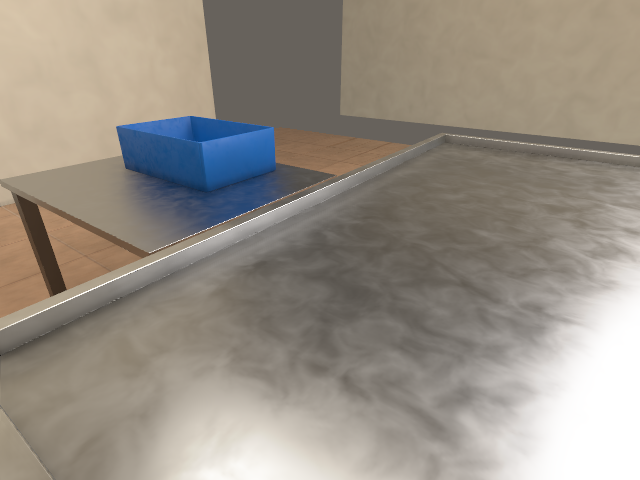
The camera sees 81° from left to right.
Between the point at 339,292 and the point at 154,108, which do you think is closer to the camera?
the point at 339,292

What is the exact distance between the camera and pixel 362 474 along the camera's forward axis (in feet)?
0.962

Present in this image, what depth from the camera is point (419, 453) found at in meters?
0.309

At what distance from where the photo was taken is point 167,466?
0.979 ft

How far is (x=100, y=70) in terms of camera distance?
3578mm

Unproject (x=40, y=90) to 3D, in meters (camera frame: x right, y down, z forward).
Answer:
(-2.400, -1.283, 3.244)

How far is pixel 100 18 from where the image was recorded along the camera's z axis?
3467 millimetres

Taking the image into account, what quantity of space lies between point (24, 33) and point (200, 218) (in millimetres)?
3168

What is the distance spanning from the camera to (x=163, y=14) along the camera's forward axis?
391.7cm

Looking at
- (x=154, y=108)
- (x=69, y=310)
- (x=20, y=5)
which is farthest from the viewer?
(x=154, y=108)

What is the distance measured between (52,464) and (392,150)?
5.208 metres

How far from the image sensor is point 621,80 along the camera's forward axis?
534.9 centimetres

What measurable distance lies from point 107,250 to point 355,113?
6.495 meters

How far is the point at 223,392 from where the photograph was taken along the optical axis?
0.364 m

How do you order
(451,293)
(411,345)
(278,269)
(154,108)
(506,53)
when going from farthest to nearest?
1. (506,53)
2. (154,108)
3. (278,269)
4. (451,293)
5. (411,345)

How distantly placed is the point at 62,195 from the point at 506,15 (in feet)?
22.179

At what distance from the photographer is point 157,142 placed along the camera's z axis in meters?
1.500

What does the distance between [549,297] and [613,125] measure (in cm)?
670.6

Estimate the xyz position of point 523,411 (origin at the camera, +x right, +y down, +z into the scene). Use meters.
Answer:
(0.186, 0.157, 0.345)

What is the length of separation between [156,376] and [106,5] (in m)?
4.255

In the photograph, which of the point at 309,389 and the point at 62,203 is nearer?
the point at 309,389

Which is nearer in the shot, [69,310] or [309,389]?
[309,389]

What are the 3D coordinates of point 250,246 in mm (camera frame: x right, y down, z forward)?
(-118, 11, 641)
